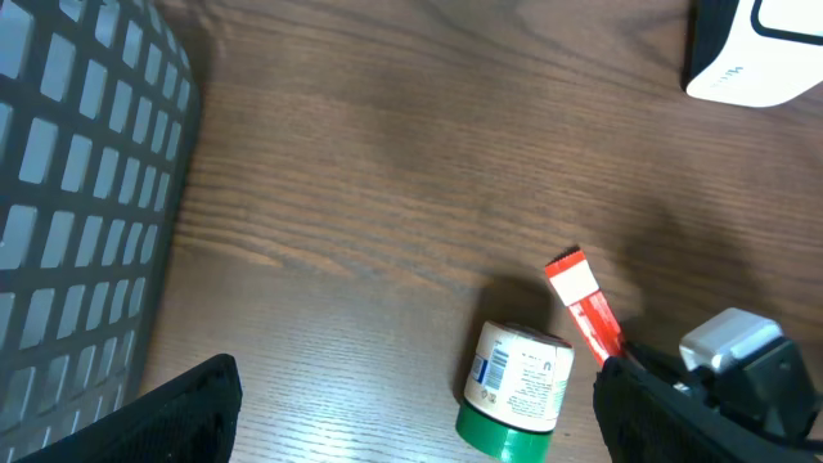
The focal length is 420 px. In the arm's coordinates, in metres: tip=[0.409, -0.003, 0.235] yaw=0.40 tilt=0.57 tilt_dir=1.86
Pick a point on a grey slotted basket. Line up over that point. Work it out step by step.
Grey slotted basket: at (100, 102)
Where the gripper would land: (392, 306)
Error right in the picture ~ -0.147 m
Error up in the picture ~ 0.107 m
Picture right, in the arm's axes = (cos(yaw), sin(yaw)) = (cos(0.40), sin(0.40)) = (0.921, 0.389)
Picture up, in the arm's axes = (-sin(yaw), cos(yaw)) = (-0.389, 0.921)
Move = error right * picture right + error up * picture up = -0.147 * (0.921, 0.389) + 0.107 * (-0.389, 0.921) = (-0.177, 0.041) m
New position = tip + move = (0.409, -0.003) + (-0.177, 0.041) = (0.232, 0.038) m
Distance to move = sqrt((-0.177)**2 + 0.041**2) = 0.182 m
Lined up already (within 0.02 m)? 0.182 >= 0.02, so no
